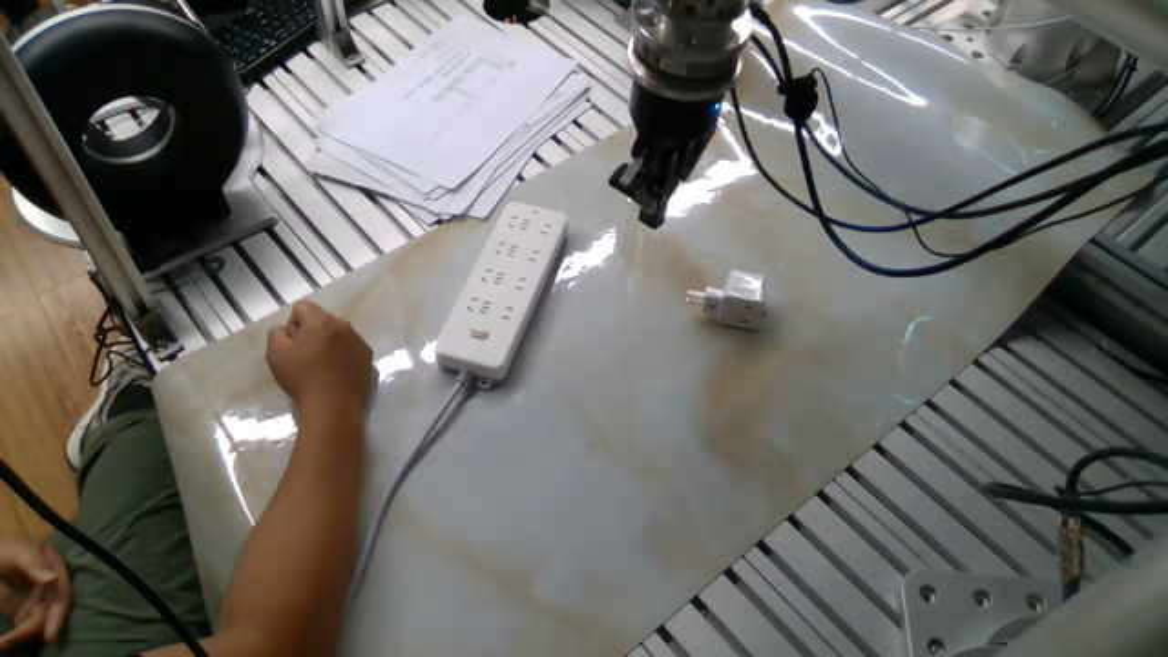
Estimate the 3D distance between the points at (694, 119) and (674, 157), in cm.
5.1
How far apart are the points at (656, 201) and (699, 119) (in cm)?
10.7
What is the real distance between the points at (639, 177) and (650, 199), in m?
0.036
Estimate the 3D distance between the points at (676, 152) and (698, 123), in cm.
4.2
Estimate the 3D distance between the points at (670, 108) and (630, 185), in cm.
7.2
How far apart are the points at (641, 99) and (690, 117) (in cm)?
4.2
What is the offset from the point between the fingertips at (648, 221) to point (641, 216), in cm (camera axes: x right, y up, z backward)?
-0.8, 0.3, 1.5
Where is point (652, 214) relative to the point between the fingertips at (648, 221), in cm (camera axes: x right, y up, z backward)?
0.2, 0.4, 2.1
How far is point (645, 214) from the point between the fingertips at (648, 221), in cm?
2.4
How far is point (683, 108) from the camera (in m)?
0.652
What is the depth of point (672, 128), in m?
0.667
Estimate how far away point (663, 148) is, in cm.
70.0
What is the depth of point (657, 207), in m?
0.768
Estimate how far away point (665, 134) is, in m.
0.673
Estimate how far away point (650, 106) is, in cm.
66.2
